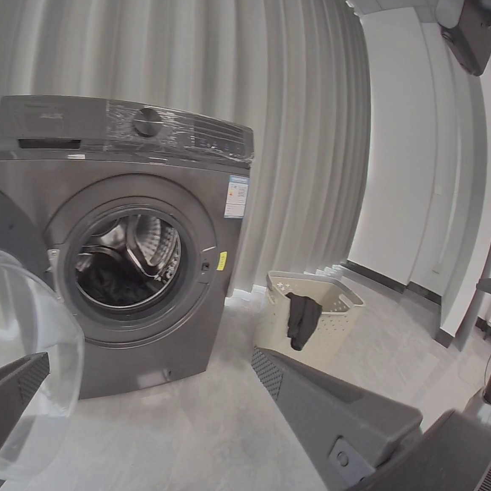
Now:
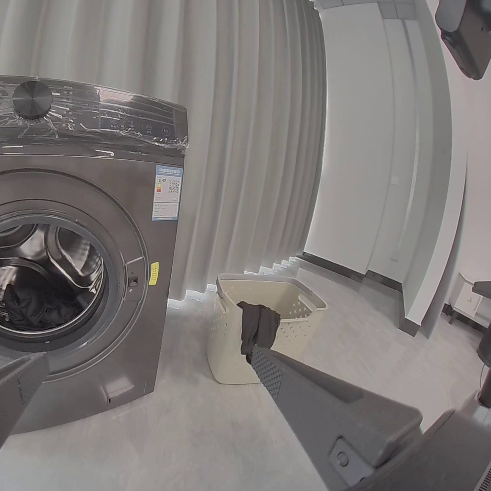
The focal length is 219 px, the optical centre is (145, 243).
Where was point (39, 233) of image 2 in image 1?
[120, 227]
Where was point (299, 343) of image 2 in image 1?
[337, 338]
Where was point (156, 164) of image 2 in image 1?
[230, 174]
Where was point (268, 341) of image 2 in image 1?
[309, 329]
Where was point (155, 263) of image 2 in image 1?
[223, 253]
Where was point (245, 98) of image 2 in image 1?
[294, 110]
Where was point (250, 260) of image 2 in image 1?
[296, 263]
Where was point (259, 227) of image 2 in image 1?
[305, 233]
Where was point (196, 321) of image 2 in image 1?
[242, 316]
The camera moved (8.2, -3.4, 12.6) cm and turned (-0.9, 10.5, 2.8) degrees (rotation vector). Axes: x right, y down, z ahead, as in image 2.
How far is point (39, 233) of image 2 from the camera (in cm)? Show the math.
Match in image 1: (120, 227)
Lens distortion: too large to triangulate
Depth by eye ≈ 60.0 cm
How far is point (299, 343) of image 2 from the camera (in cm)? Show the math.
Match in image 1: (337, 338)
Lens distortion: too large to triangulate
Depth by eye ≈ 63.8 cm
